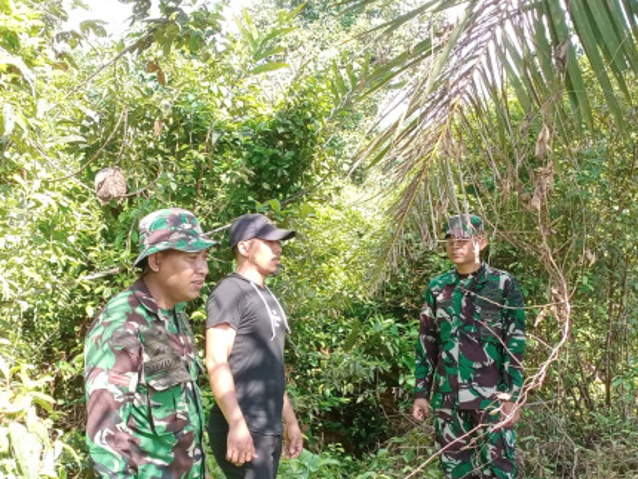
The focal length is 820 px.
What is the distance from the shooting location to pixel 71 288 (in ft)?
16.2

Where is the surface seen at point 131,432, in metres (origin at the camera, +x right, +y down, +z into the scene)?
(-0.60, 0.61, 2.54)

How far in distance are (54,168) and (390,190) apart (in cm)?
196

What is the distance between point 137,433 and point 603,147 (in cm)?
393

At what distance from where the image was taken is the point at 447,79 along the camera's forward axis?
123 inches

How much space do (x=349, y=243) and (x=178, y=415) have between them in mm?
3735

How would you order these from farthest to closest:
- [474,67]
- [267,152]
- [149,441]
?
[267,152] → [474,67] → [149,441]

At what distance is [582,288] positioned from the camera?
5.52 m

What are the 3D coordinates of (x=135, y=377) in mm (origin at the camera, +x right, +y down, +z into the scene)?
(-581, 437, 2549)

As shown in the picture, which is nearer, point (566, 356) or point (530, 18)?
point (530, 18)

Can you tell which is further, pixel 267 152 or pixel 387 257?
pixel 267 152

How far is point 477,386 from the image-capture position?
423 centimetres

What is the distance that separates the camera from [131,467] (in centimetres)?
249

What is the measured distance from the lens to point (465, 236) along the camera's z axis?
4.21m

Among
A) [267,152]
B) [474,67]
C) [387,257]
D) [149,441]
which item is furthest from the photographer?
[267,152]

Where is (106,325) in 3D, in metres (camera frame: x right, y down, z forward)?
(-0.68, 0.28, 2.58)

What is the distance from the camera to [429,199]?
3.27 m

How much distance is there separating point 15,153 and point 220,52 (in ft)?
6.63

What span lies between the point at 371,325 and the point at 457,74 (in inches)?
112

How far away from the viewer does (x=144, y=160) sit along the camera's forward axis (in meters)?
5.18

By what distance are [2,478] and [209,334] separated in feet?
4.78

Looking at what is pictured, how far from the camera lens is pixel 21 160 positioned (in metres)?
3.70

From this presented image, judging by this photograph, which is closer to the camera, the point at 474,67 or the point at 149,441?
the point at 149,441
